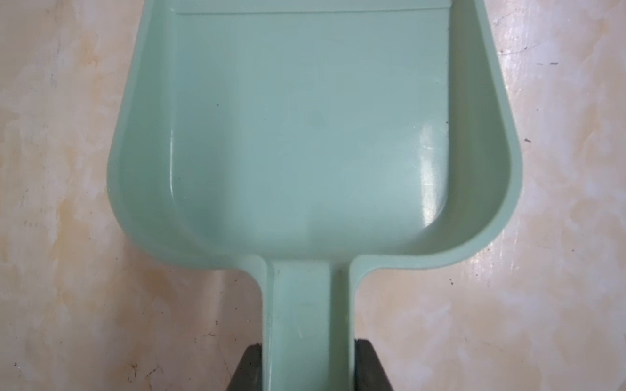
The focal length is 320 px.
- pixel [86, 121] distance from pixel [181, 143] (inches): 3.2
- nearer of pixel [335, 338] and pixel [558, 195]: pixel [335, 338]
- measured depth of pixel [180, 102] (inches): 5.4
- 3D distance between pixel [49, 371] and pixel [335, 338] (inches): 7.6
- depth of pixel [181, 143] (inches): 5.3
